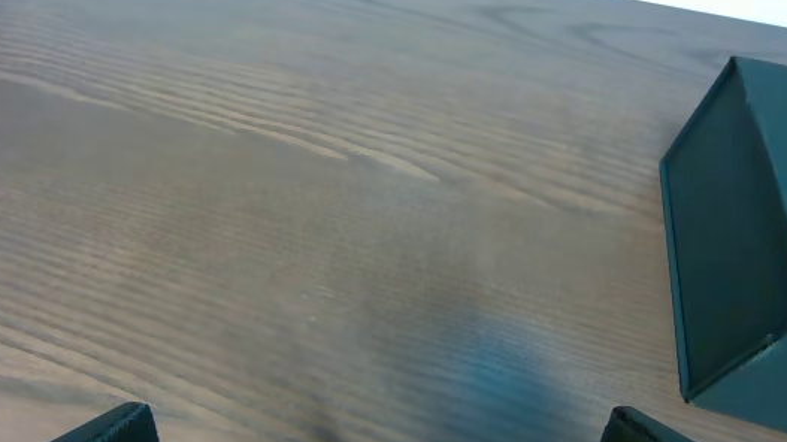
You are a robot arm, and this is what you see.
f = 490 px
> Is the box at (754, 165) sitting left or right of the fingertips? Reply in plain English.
The lateral correction needed for the box at (754, 165) is to the right.
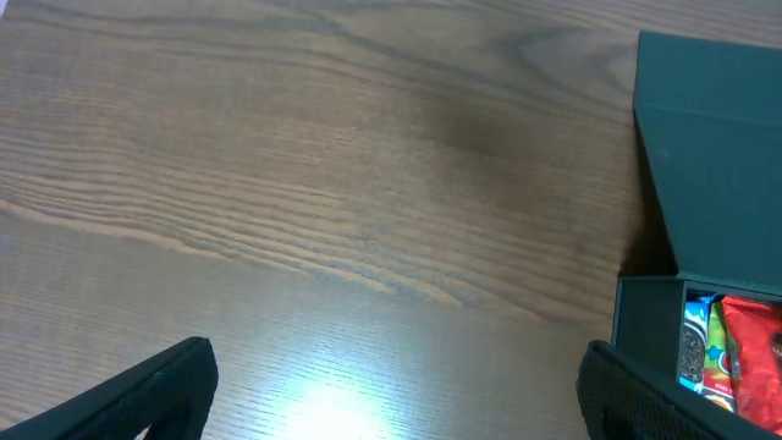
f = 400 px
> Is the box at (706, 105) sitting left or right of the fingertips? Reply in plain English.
The lateral correction needed for the box at (706, 105) is to the right.
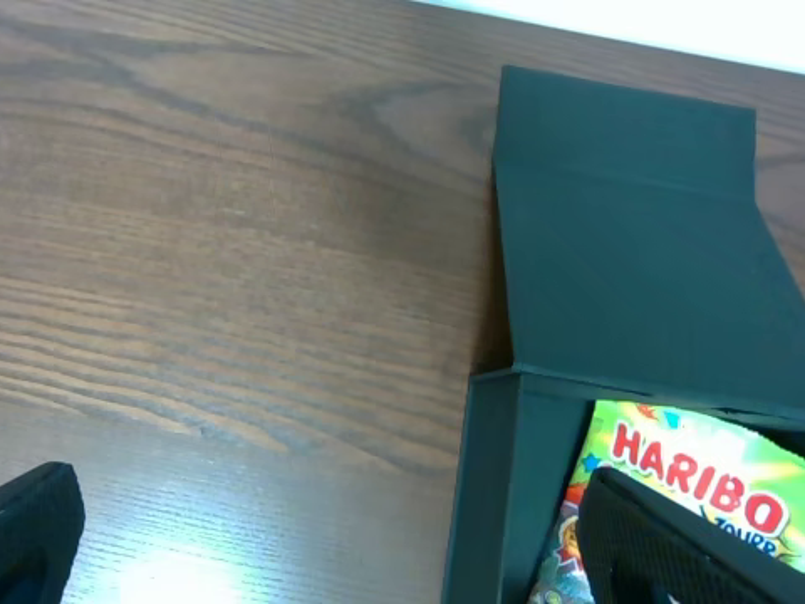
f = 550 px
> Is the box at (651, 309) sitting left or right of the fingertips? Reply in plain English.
The lateral correction needed for the box at (651, 309) is to the right.
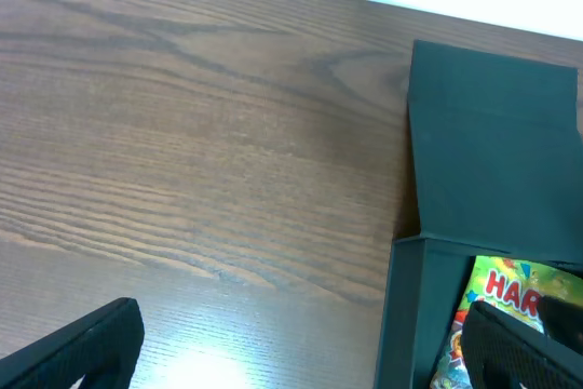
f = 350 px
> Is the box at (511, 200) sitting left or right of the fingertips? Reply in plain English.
The lateral correction needed for the box at (511, 200) is to the right.
